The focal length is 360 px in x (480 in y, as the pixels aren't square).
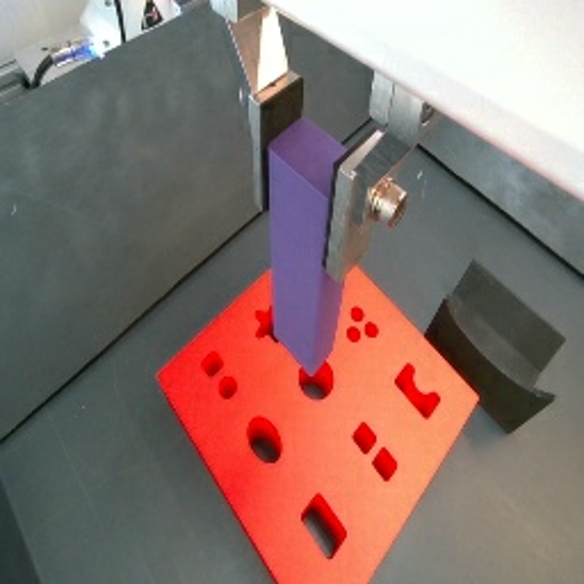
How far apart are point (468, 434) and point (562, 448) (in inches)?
3.98

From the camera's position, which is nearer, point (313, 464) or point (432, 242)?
point (313, 464)

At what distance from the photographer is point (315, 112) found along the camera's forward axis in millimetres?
536

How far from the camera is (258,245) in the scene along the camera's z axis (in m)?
0.488

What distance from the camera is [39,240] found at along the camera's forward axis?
363 millimetres

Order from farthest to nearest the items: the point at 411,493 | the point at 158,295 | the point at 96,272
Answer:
the point at 158,295 → the point at 96,272 → the point at 411,493

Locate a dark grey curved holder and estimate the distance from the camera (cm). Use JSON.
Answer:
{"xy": [503, 338], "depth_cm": 43.6}

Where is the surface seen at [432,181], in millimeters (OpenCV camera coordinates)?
(230, -133, 556)

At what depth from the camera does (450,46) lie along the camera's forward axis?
65 millimetres

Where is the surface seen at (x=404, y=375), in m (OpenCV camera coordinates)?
(0.127, 0.064, 0.378)

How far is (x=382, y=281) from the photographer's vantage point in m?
0.469

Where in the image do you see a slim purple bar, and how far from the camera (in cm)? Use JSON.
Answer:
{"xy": [306, 252], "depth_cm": 15.8}

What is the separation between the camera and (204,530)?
0.338 metres

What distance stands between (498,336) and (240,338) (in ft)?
1.039

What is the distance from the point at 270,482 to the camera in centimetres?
31.2

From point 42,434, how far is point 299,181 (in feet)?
1.231

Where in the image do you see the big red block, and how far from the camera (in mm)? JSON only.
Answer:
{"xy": [320, 416], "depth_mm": 339}

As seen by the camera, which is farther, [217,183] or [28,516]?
[217,183]

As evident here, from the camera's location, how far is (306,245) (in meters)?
0.155

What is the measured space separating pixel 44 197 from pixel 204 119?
19.1 cm
